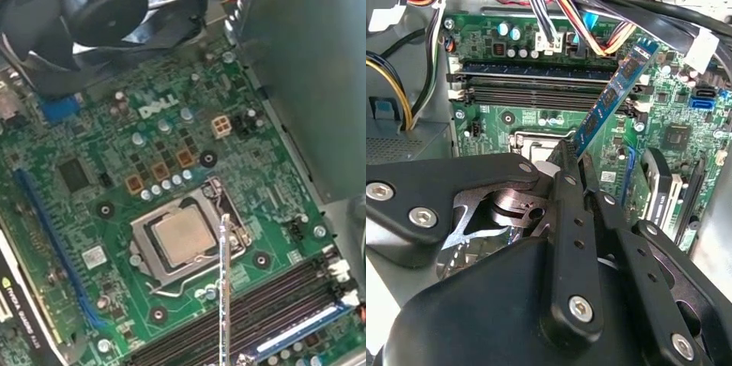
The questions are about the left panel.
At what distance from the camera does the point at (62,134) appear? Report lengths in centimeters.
28.3cm
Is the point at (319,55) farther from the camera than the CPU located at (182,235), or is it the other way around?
The CPU located at (182,235)
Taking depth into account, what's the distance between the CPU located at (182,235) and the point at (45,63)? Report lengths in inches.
5.0in
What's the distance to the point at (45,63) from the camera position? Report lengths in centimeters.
21.2cm
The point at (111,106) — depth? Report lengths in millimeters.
286mm
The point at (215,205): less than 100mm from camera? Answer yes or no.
No
